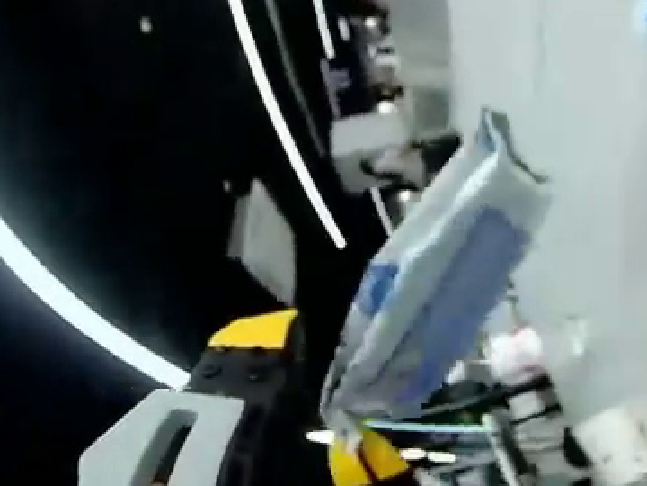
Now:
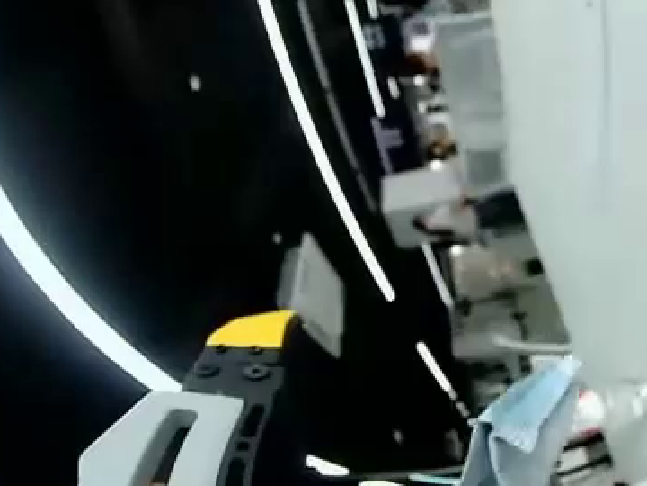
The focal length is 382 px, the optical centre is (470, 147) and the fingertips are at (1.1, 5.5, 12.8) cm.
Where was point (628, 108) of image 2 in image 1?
[560, 38]
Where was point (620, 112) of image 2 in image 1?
[553, 42]
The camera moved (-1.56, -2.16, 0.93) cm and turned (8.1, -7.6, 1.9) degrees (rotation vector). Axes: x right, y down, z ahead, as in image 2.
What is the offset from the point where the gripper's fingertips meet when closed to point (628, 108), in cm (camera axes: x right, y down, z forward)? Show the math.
In image 1: (560, 38)
Lens distortion: too large to triangulate
Estimated depth ≈ 31.9 cm
Right of the camera ≈ 14.0 cm
Down from the camera ≈ -3.4 cm
Offset = (right, down, depth) - fingertips = (14.0, -3.4, 31.9) - (1.1, 5.5, 12.8) = (12.9, -8.9, 19.1) cm
Would the fingertips close on that exact spot? no
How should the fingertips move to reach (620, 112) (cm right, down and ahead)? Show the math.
In image 1: (553, 42)
Lens distortion: too large to triangulate
Estimated depth ≈ 33.8 cm
Right of the camera ≈ 14.1 cm
Down from the camera ≈ -3.3 cm
Offset = (right, down, depth) - fingertips = (14.1, -3.3, 33.8) - (1.1, 5.5, 12.8) = (13.0, -8.8, 21.0) cm
Would the fingertips close on that exact spot? no
